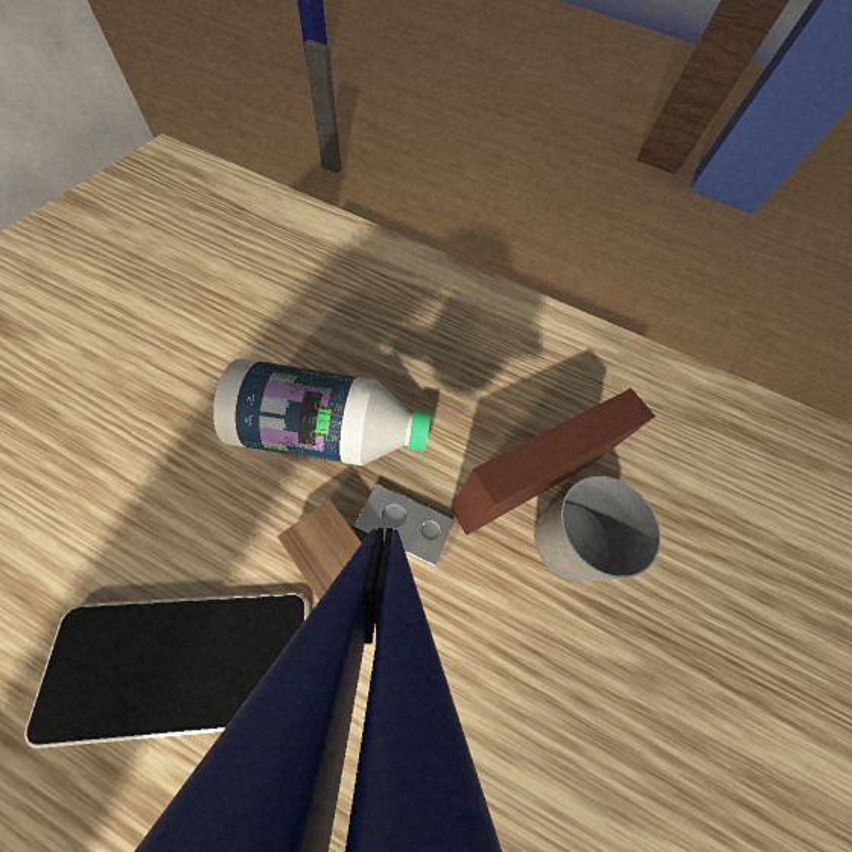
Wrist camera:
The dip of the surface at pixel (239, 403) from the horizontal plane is 28°.
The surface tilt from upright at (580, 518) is 89°.
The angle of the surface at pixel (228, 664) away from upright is 90°.
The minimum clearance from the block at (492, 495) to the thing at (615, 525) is 10 mm.
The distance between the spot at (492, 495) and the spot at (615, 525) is 132 mm.
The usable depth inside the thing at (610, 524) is 56 mm.
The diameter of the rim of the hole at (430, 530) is 14 mm.
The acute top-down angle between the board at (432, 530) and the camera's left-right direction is 24°.
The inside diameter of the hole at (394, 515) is 18 mm.
